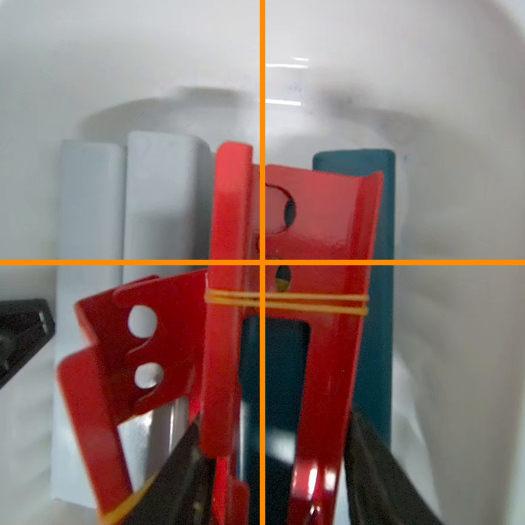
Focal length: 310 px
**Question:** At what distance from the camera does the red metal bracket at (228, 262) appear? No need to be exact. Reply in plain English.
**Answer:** I'd estimate 7 cm.

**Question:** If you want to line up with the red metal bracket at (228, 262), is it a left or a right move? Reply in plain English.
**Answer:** left

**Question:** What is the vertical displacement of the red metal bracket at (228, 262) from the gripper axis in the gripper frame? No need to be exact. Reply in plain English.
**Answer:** Move 5 cm up.

